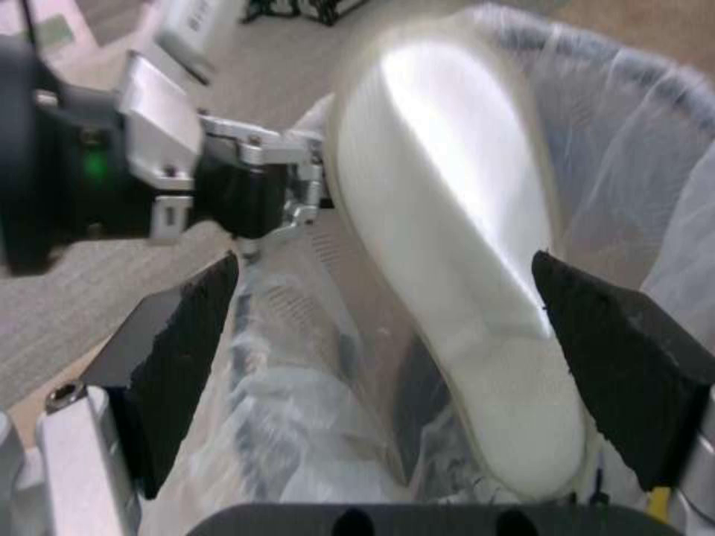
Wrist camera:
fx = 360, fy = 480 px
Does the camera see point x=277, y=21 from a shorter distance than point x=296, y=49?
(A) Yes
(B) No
B
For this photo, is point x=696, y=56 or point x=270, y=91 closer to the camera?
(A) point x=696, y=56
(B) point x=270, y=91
A
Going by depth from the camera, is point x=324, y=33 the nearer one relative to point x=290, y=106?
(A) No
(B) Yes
A
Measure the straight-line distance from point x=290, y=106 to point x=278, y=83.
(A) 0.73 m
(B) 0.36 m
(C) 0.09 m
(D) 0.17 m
D
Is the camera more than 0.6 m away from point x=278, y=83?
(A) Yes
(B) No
A
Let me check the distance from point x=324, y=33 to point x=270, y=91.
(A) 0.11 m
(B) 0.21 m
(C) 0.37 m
C
